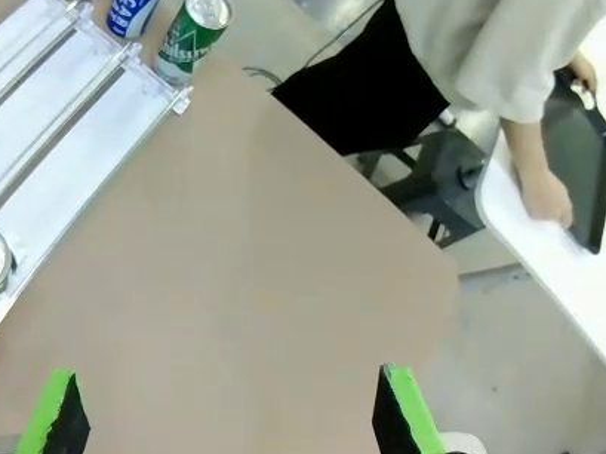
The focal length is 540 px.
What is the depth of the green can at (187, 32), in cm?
56.3
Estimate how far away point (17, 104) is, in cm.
54.2
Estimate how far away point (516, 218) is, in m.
0.852
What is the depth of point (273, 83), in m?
1.770
